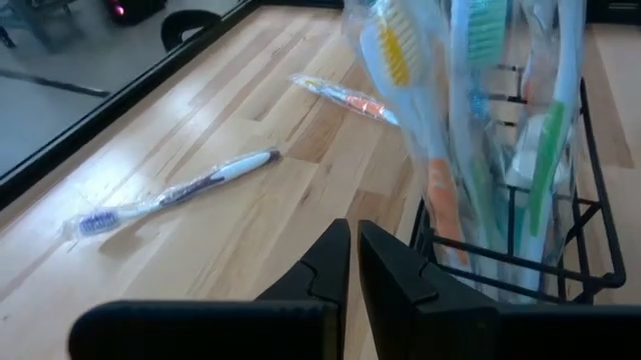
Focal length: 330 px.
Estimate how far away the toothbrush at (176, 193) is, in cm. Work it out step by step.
Actual size: about 18.5 cm
Endpoints: (78, 230), (279, 155)
Size in the image = sqrt((279 - 78)^2 + (230 - 155)^2) = 215 px
Distance = focal length * actual size / size in the image = 330 * 18.5 / 215 = 28.4 cm
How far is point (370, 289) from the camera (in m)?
0.087
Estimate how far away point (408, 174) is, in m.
0.300
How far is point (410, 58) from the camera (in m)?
0.103
